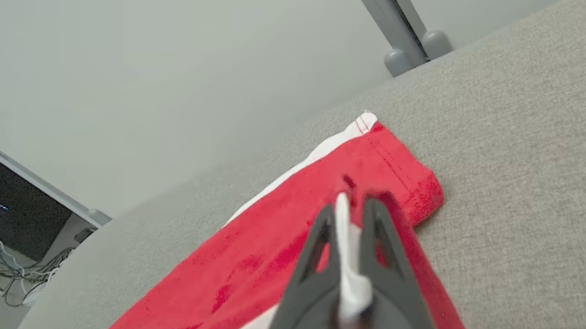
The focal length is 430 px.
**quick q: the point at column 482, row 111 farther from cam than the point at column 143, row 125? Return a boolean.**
false

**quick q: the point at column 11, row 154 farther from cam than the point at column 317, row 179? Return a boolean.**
true

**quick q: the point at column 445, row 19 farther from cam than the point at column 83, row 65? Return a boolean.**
false

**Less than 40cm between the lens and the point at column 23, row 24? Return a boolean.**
false

